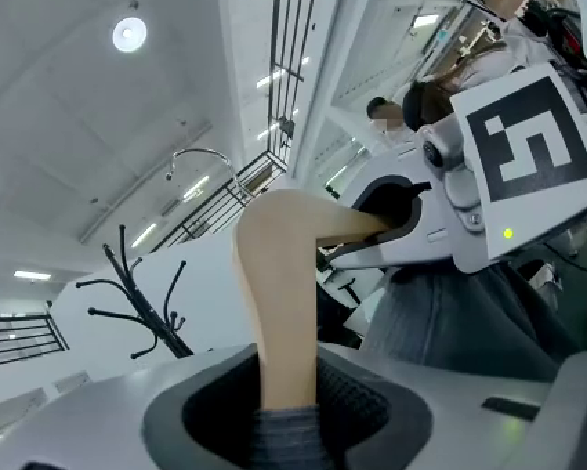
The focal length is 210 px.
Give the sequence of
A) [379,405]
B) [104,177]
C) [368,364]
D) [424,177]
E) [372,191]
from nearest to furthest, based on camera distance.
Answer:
1. [379,405]
2. [368,364]
3. [424,177]
4. [372,191]
5. [104,177]

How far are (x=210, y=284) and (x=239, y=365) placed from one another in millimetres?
2937

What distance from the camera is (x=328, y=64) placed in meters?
2.63

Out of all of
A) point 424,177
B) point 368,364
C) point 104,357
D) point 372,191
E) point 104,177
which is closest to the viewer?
point 368,364

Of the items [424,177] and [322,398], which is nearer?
[322,398]

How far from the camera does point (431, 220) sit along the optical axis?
0.410 ft

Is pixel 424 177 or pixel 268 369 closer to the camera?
pixel 268 369

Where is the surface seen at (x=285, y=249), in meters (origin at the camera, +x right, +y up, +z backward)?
(-0.004, -0.008, -0.108)

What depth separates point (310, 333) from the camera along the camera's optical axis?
0.10 metres

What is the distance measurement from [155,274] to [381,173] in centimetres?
333.5

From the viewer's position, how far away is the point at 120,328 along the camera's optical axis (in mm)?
2355

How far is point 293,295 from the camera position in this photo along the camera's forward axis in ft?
0.33

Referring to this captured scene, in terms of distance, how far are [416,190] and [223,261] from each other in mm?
2951

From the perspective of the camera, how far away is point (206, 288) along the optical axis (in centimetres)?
269.2

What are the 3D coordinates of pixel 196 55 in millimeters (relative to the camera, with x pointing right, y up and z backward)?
(-1948, 3760, -3323)

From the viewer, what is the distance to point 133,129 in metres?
3.67

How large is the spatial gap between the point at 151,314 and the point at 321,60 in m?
3.53

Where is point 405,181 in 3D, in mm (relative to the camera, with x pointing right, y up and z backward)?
(80, 38, -139)

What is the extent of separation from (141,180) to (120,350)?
4.46 meters

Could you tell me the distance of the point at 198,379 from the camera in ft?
0.22

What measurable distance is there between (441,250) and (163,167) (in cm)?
653.7

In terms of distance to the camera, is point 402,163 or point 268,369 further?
point 402,163

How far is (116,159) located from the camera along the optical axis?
3.81 m
